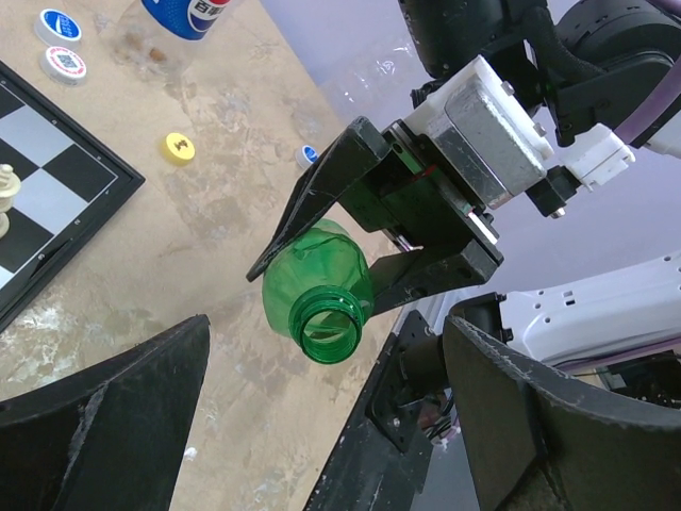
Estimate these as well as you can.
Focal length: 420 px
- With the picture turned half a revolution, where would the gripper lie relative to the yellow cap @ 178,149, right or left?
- Left.
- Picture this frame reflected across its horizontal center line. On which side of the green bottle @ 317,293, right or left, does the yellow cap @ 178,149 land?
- Left.
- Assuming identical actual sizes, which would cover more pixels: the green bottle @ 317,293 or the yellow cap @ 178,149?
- The green bottle.
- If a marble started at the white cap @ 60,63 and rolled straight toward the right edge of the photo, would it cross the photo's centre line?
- Yes.
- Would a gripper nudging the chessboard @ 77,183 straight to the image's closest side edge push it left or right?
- Left.
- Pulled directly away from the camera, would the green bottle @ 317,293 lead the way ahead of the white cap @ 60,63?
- No.
